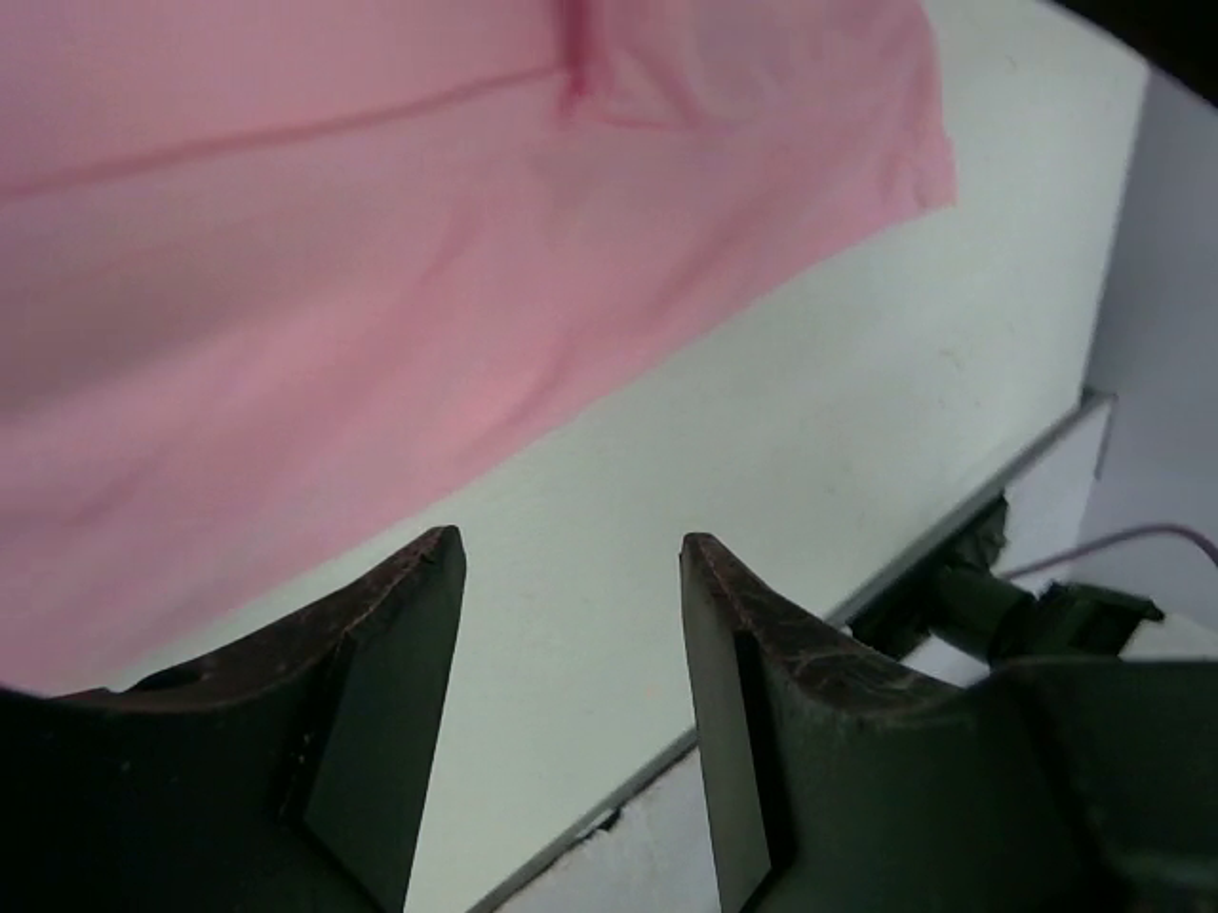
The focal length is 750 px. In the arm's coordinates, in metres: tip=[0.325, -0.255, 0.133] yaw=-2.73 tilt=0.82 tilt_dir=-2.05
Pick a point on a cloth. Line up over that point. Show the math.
Cloth: pixel (332, 248)
Where the gripper would land: (344, 406)
Offset right in the image ≈ 0.002 m
Offset up in the image ≈ 0.047 m
Image right, in the arm's axes = (cos(yaw), sin(yaw)) = (cos(-2.73), sin(-2.73)) = (-0.916, -0.400)
Image up, in the arm's axes = (-sin(yaw), cos(yaw)) = (0.400, -0.916)
Move = offset right × image right + offset up × image up = 0.002 × (-0.916, -0.400) + 0.047 × (0.400, -0.916) = (0.017, -0.044) m
Target = tip + move = (0.325, -0.255) + (0.017, -0.044) = (0.342, -0.299) m
Length of the move = √(0.017² + (-0.044)²) = 0.047 m
Already lined up (within 0.02 m)? 0.047 ≥ 0.02, so no
